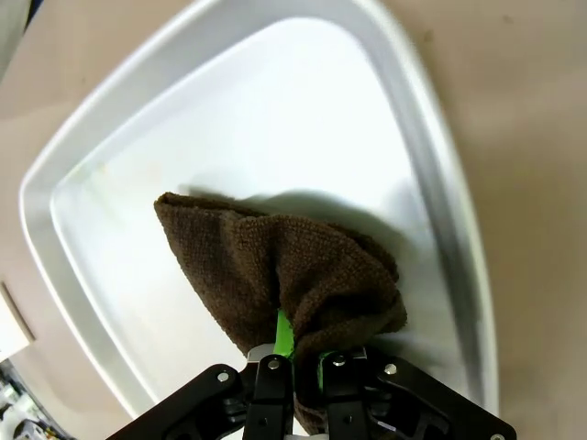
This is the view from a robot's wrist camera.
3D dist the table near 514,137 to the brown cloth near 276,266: 4 in
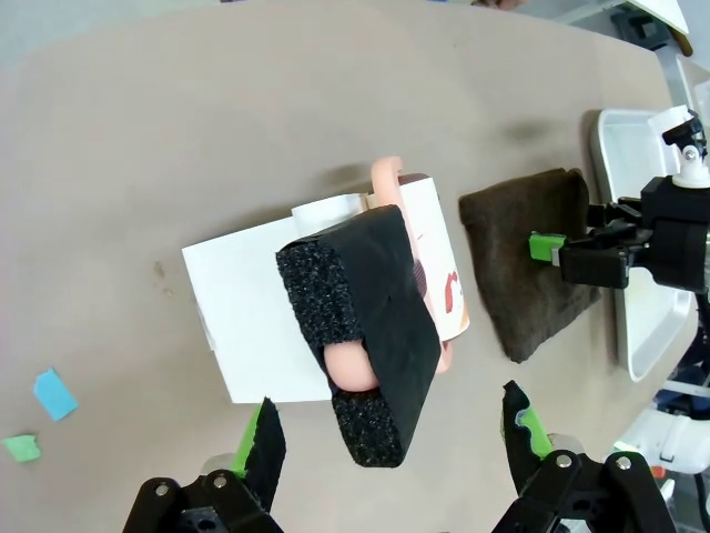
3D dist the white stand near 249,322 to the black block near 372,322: 5 in
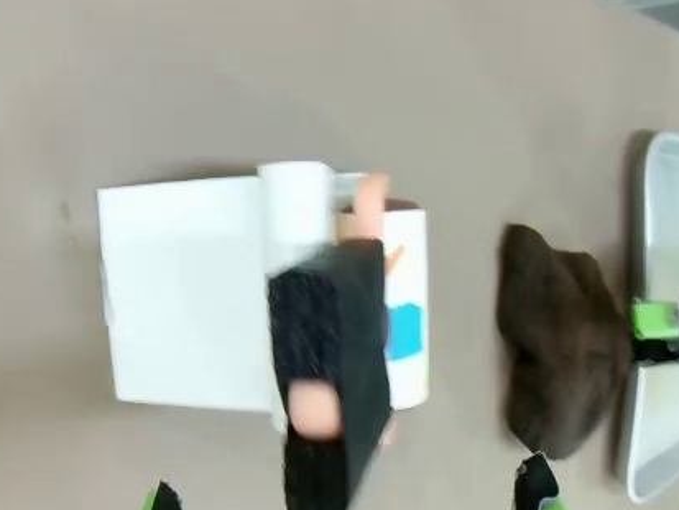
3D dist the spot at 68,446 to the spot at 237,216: 6 in
